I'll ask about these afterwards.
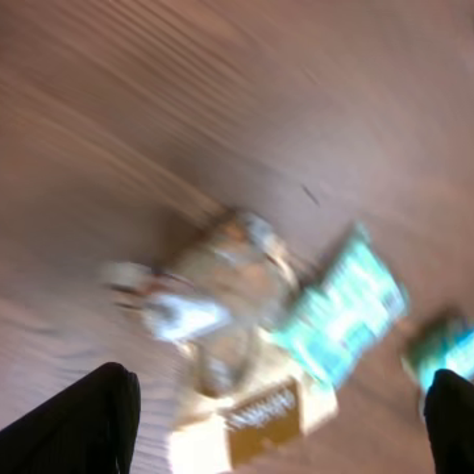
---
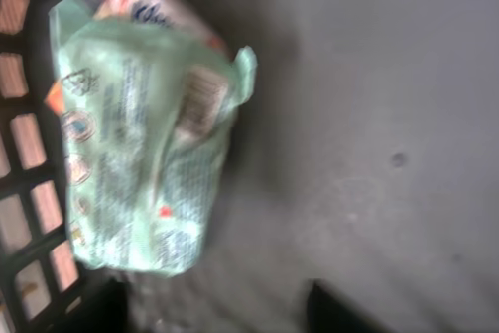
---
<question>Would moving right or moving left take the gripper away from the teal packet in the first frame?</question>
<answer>Left.</answer>
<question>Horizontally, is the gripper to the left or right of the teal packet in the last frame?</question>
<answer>Right.</answer>
